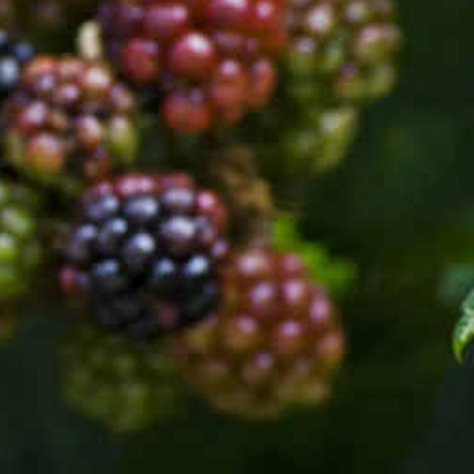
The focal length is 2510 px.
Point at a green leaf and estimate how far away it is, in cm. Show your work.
Location: (313, 256)
Edge pixels: (275, 222), (348, 286)
Apparent span = √((348 − 275)² + (286 − 222)²) = 97 px
Real span ≈ 1.0 cm
Distance = focal length × real span ÷ apparent span = 2510 × 1.0 ÷ 97 = 25.9 cm
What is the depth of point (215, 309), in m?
0.220
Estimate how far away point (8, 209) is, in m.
0.220
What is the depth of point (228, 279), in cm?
22.4
